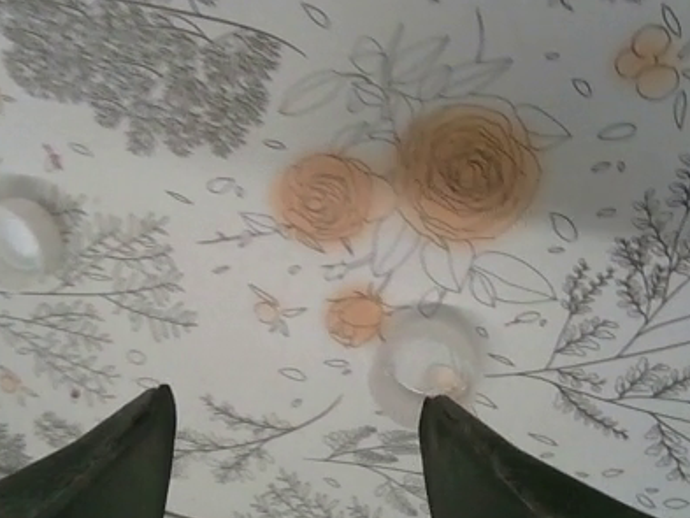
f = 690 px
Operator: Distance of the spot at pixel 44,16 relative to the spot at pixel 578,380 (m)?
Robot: 0.20 meters.
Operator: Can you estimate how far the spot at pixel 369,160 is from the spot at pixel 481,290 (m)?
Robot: 0.05 meters.
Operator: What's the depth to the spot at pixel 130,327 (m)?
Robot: 0.24 meters.
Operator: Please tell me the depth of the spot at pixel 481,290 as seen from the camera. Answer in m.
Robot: 0.21 meters.
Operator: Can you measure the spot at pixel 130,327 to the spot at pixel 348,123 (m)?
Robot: 0.11 meters.
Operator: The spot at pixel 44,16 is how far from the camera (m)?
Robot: 0.21 meters.
